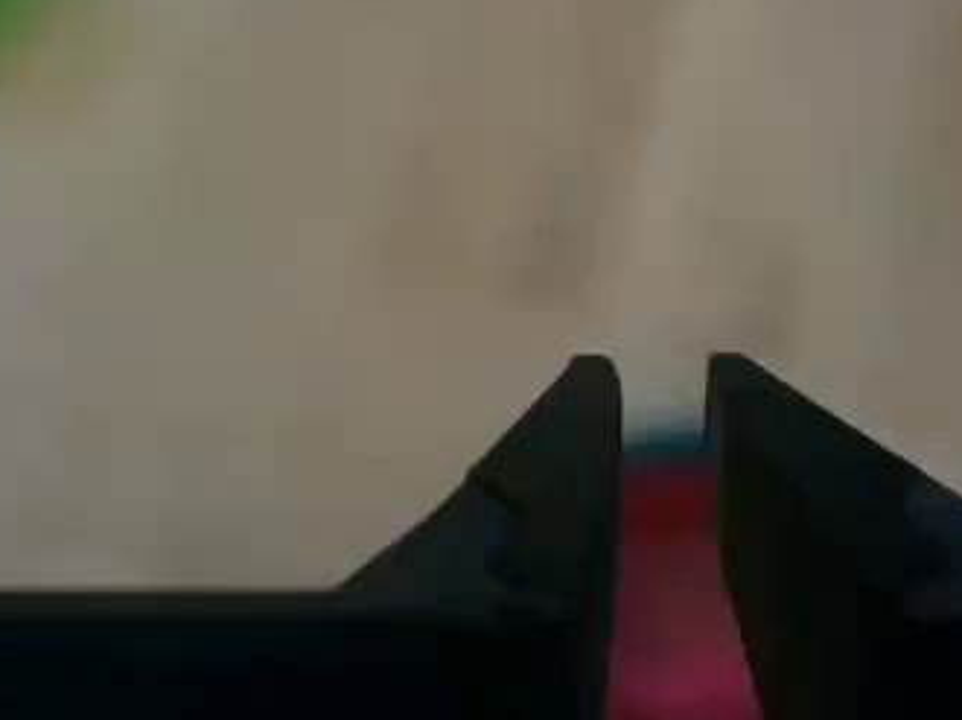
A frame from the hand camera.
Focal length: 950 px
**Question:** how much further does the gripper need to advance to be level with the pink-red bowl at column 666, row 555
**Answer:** about 21 cm

